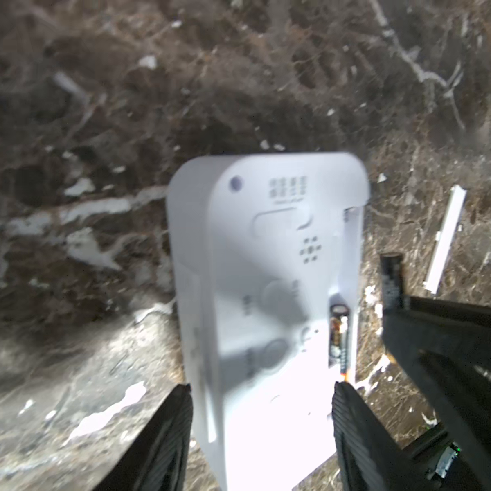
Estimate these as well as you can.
How far does the TCP still need to travel forward to reach the level of the white alarm @ x=268, y=264?
Answer: about 2.0 cm
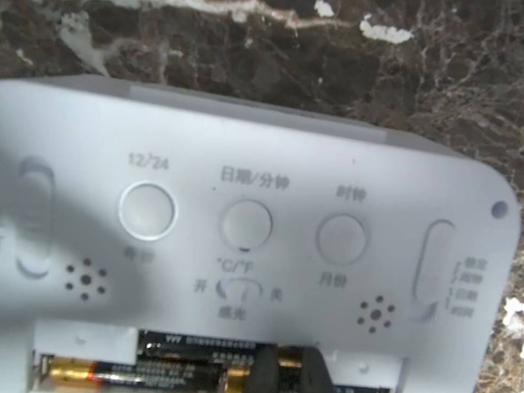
How far does the TCP still need to travel forward to reach the level of the white alarm @ x=220, y=218?
Answer: about 0.5 cm
